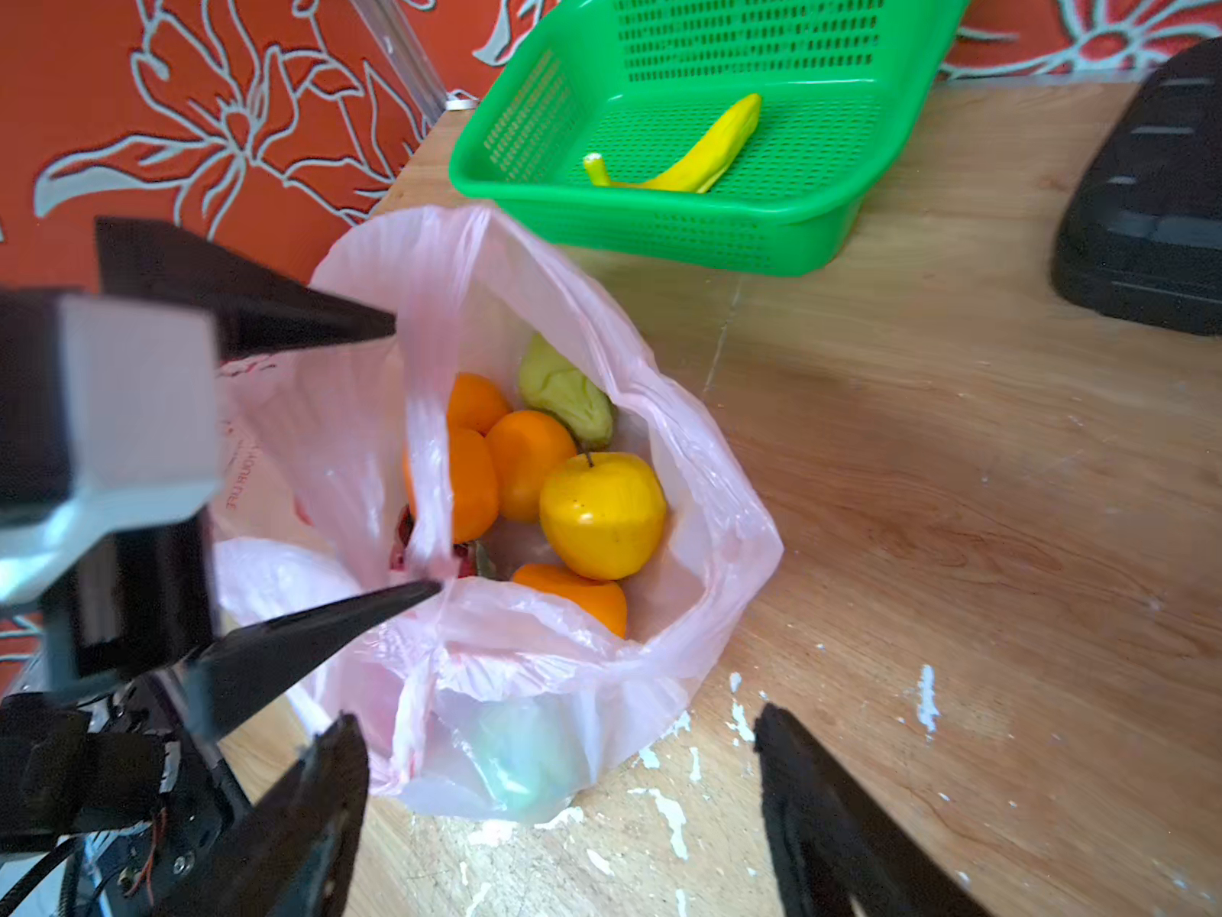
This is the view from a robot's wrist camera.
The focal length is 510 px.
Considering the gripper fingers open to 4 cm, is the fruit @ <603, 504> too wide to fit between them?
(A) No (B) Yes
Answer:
B
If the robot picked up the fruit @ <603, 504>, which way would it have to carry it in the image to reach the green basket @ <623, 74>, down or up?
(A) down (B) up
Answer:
B
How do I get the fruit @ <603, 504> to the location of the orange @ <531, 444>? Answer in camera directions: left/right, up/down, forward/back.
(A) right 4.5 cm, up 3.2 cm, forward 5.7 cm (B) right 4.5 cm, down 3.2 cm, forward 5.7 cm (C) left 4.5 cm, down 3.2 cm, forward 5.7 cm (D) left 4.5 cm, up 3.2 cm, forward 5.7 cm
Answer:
D
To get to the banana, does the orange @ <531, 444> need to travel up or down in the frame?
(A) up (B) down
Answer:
A
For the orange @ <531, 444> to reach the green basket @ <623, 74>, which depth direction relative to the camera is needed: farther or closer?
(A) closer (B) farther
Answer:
B
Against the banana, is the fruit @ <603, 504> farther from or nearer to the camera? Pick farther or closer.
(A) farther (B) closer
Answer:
B
